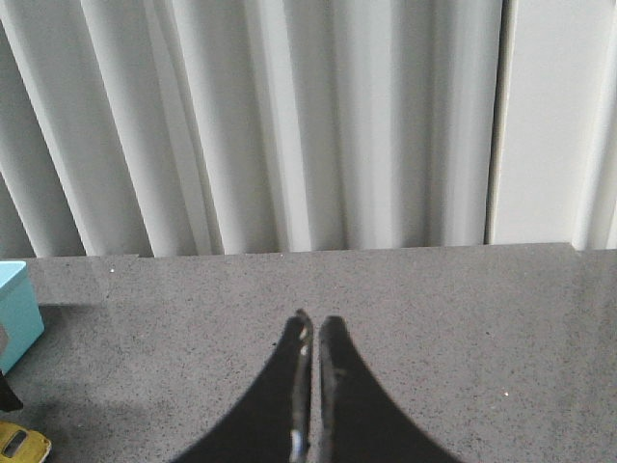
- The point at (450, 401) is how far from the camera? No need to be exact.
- 47 cm.
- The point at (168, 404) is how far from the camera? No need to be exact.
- 51 cm.
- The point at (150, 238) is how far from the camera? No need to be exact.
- 79 cm.
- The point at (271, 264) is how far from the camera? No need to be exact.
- 73 cm.
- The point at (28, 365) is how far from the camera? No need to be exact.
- 58 cm.
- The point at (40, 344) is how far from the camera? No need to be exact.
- 61 cm.
